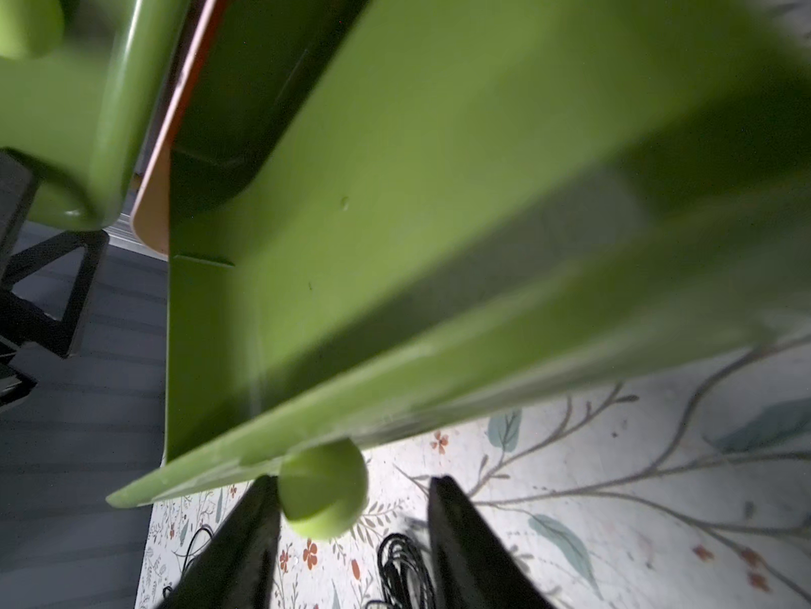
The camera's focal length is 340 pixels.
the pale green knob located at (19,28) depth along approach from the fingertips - 1.4 in
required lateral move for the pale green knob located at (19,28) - Left
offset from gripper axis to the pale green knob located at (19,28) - Left: 3.2 in, up: 4.2 in
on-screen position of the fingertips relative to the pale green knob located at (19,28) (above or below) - Below
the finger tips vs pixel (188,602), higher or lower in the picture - Higher
